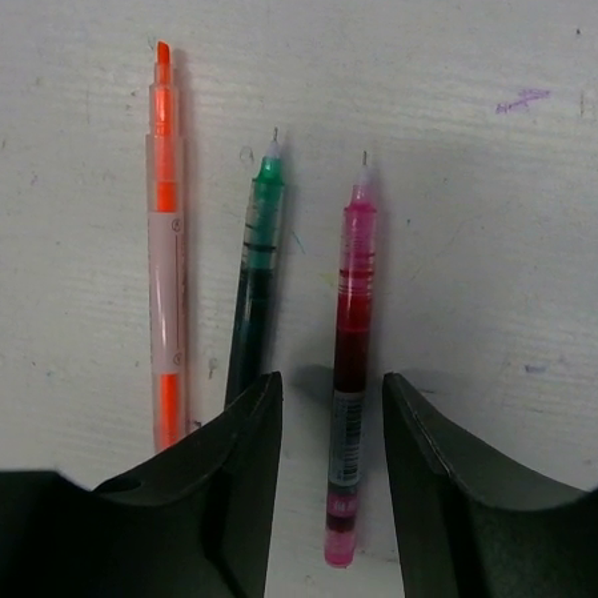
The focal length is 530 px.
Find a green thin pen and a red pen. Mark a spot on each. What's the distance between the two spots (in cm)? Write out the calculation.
Green thin pen: pixel (264, 215), depth ≈ 14.3 cm
Red pen: pixel (358, 215), depth ≈ 13.8 cm
Gap across the image ≈ 2.5 cm
Depth gap = 14.3 − 13.8 = 0.5 cm
Total distance = √(gap across the image² + depth gap²) = √(2.5² + 0.5²) = 2.5 cm
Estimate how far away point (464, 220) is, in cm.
14.0
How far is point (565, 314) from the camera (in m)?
0.141
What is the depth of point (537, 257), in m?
0.139
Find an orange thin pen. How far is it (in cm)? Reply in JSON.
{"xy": [167, 237], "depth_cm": 14.9}
